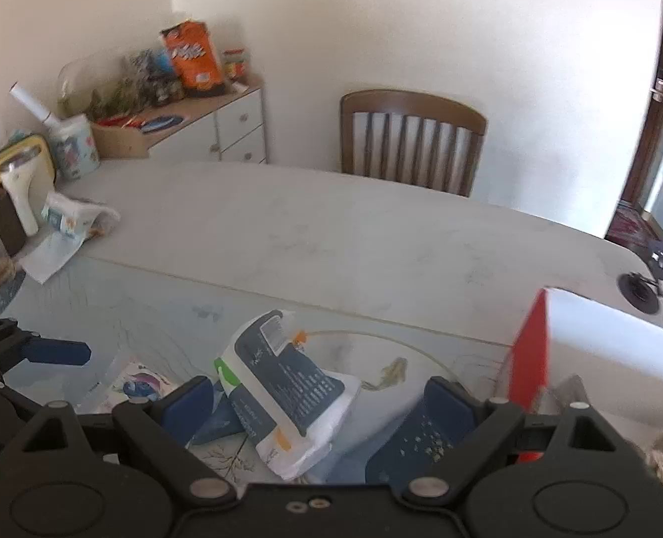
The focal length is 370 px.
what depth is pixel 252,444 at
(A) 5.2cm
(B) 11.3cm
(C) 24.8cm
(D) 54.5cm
C
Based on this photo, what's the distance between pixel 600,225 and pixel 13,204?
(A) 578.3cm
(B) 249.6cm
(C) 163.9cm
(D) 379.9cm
C
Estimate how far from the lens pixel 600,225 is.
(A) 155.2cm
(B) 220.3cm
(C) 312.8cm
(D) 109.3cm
D
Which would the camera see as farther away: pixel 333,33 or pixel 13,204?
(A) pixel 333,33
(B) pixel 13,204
A
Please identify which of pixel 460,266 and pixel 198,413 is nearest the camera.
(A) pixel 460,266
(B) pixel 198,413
B
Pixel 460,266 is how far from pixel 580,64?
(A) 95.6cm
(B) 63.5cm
A
